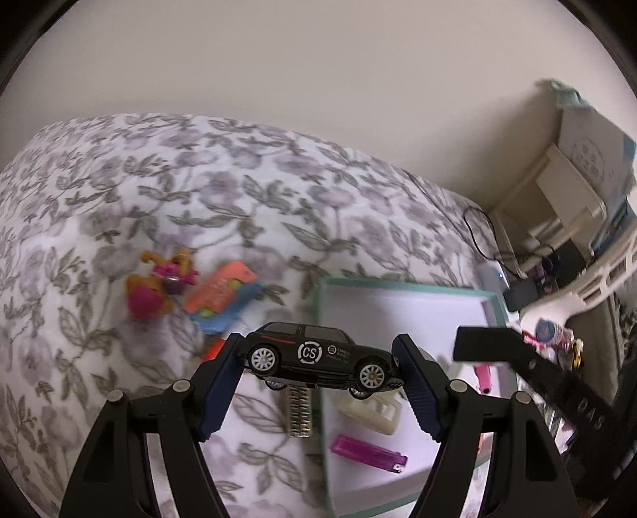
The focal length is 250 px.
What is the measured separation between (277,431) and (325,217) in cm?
24.6

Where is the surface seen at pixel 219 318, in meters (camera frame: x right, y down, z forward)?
(-0.082, 0.037, 0.190)

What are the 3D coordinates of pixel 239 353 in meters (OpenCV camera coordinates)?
(-0.034, 0.035, 0.099)

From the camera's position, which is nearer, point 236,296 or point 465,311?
point 236,296

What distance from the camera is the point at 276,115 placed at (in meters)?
0.373

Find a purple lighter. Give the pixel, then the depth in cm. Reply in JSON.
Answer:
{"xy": [368, 452], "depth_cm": 17.1}

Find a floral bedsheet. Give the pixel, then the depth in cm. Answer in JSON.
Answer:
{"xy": [159, 191], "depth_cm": 24.9}

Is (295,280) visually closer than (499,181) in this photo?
Yes

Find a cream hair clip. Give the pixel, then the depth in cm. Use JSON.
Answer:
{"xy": [370, 410], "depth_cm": 17.4}

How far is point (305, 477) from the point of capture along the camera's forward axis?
0.156 m

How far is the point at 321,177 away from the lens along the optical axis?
341 mm

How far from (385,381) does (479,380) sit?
0.220 m

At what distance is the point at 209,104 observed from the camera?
34.5 centimetres

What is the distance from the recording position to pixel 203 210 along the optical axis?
0.254 metres

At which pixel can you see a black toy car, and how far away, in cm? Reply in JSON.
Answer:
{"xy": [318, 356], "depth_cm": 9.6}

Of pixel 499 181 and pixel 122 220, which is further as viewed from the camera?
pixel 499 181

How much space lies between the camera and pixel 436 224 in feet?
1.235

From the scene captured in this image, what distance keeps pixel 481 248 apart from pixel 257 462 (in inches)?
19.37

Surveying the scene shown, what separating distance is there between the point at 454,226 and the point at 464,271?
101 mm

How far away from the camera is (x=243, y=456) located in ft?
0.502

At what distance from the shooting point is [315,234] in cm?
28.4
